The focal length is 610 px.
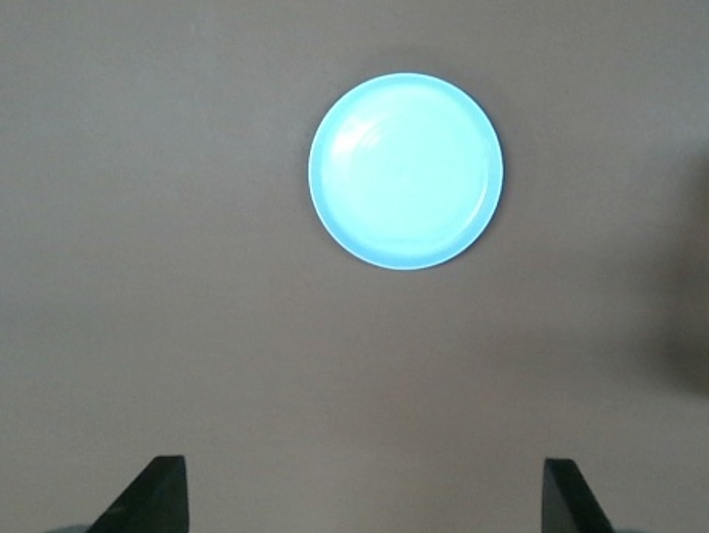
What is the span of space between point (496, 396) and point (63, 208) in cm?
48.6

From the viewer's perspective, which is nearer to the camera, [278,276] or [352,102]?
[352,102]

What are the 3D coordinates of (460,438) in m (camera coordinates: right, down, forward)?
(0.111, 0.179, 0.621)

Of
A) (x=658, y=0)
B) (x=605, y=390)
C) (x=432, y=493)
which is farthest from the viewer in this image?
(x=432, y=493)

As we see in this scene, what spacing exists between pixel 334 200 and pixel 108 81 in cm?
25.6

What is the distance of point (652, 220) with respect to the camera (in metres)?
0.564

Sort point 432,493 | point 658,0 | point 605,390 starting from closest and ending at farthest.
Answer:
point 658,0
point 605,390
point 432,493

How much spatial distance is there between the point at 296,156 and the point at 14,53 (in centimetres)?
30.2

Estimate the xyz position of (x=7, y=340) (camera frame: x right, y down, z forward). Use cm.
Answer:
(-37.1, 7.9, 67.4)

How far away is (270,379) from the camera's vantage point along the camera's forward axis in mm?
640

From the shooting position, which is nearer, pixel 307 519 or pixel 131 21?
pixel 131 21

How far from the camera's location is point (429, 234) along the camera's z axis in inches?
23.25

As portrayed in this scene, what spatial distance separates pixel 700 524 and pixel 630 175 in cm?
37.2

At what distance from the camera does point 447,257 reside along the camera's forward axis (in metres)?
0.584

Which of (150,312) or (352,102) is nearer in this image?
(352,102)

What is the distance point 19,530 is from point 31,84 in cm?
48.8

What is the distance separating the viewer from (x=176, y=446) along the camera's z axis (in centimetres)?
66.5

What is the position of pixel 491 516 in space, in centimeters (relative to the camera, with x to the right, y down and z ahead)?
(14.5, 26.5, 62.9)

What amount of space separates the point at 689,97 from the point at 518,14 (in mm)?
180

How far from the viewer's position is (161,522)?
0.139 m

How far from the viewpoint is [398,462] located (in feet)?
2.080

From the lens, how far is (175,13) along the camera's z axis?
0.600 metres

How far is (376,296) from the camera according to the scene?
613 millimetres
